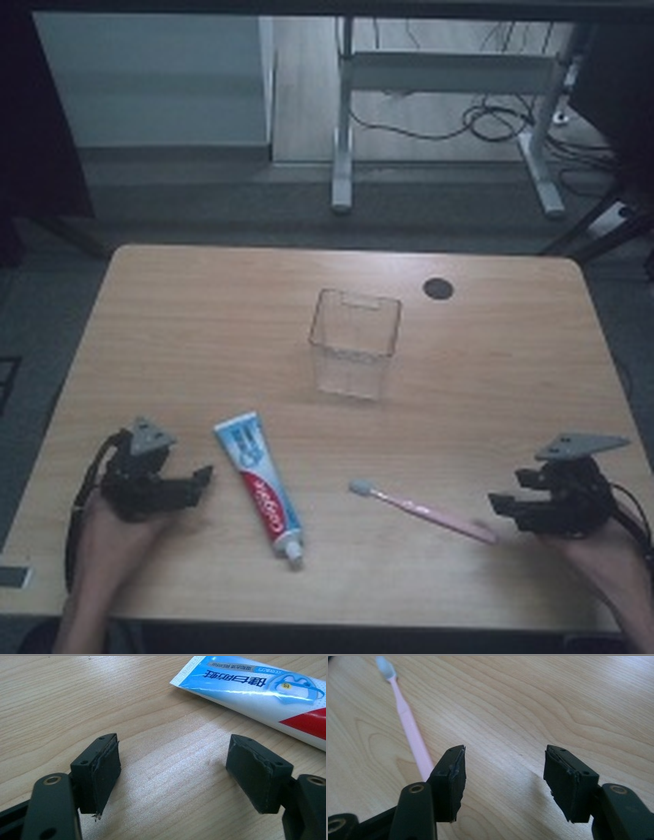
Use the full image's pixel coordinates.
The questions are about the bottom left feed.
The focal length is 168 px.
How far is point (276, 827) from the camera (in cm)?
9.3
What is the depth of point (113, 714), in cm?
12.4
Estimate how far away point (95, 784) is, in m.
0.068
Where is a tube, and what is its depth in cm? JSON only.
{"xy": [261, 688], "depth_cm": 10.7}
